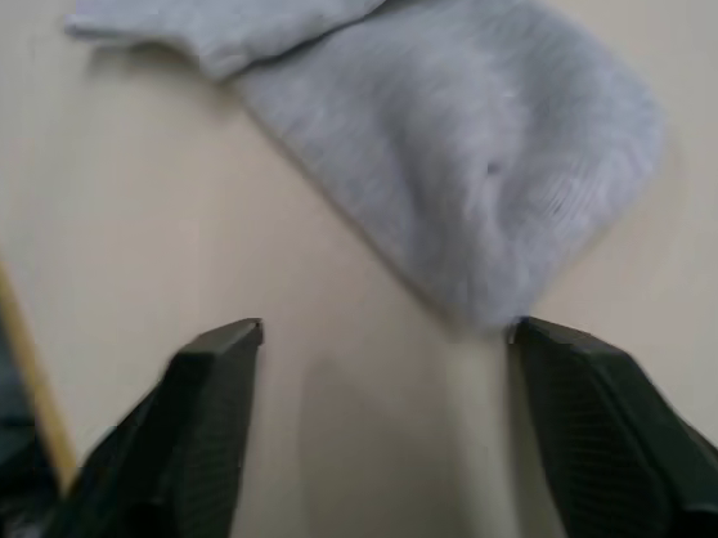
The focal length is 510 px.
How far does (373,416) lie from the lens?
99mm

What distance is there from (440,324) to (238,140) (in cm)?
7.8

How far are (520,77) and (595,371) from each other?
0.069m

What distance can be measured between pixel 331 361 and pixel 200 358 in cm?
3.6

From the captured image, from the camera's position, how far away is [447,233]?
0.323 ft

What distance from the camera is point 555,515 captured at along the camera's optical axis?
0.278ft

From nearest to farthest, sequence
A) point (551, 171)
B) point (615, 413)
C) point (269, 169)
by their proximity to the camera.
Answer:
1. point (615, 413)
2. point (551, 171)
3. point (269, 169)

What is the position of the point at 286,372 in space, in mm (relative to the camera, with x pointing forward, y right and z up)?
(106, -15, -22)

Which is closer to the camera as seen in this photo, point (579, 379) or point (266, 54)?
point (579, 379)

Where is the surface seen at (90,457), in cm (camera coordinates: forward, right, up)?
(6.5, -3.5, -2.4)

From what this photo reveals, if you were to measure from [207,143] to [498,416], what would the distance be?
0.344 ft

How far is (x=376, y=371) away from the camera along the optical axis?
102 mm

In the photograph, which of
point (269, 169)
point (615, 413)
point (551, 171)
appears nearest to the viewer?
point (615, 413)

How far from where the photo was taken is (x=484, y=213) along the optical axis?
94mm

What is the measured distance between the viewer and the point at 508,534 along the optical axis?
0.280ft

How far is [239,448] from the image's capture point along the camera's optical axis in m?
0.082

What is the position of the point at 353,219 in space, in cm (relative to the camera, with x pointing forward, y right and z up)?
(11.6, -0.1, 1.1)

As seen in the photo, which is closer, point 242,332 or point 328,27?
point 242,332

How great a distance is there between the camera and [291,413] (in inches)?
4.02

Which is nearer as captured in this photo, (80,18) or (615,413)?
(615,413)

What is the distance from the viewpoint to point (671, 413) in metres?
0.063

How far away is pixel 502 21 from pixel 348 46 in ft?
0.127

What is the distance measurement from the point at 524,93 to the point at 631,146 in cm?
2.6
